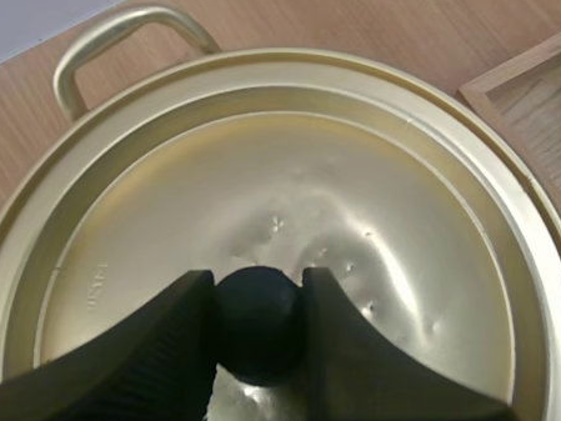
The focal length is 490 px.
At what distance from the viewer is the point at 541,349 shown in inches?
4.93

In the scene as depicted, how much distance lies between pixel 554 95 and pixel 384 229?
13.0cm

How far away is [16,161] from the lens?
24.8cm

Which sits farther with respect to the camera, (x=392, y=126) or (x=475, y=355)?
(x=392, y=126)

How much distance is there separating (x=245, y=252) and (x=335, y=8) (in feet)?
0.528

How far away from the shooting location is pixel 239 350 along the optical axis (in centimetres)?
11.5

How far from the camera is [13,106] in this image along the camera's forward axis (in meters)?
0.258

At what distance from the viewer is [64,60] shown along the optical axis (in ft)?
0.489

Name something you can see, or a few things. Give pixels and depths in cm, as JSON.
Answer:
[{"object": "black knob", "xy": [261, 335], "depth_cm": 11.4}]

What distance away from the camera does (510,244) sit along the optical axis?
134 mm

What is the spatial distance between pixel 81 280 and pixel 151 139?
4.8 cm

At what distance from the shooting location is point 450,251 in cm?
13.5

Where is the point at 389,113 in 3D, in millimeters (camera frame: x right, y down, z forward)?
(34, -30, 148)

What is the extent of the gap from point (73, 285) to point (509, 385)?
0.417 feet

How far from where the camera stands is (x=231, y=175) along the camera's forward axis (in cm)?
15.2

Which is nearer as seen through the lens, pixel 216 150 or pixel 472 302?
pixel 472 302

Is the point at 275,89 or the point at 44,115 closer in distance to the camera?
the point at 275,89

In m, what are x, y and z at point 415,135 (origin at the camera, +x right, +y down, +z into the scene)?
(0.042, -0.023, 0.147)
